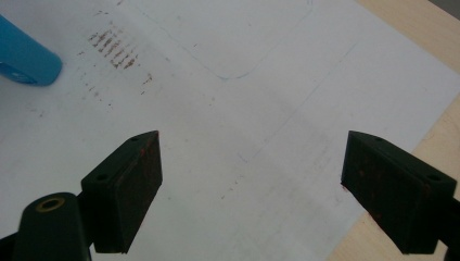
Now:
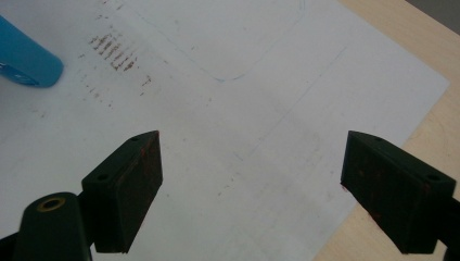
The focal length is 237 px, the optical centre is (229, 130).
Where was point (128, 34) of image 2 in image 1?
[129, 30]
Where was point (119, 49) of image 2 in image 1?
[120, 46]
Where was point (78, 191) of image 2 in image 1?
[78, 192]
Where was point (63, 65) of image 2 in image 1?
[62, 63]
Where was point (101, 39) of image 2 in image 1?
[101, 36]
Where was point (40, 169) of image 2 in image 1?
[39, 170]
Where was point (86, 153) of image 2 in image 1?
[85, 154]
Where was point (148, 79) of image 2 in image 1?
[149, 78]
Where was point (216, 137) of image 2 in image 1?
[219, 138]
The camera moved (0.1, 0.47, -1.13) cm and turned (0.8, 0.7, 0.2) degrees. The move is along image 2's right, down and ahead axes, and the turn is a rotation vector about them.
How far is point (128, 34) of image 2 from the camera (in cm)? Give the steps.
In image 1: (129, 30)
Lens distortion: small
Corrected for the turn = (129, 30) rotated by (-0.8, -0.7, -0.2) degrees = (126, 34)
Disparity in x = 126 - 128 = -2 px, too small to triangulate
Estimated depth ≈ 32.8 cm
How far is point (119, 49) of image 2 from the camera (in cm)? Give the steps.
In image 1: (120, 46)
Lens distortion: small
Corrected for the turn = (120, 46) rotated by (-0.8, -0.7, -0.2) degrees = (117, 50)
Disparity in x = 117 - 119 = -2 px, too small to triangulate
Estimated depth ≈ 32.2 cm
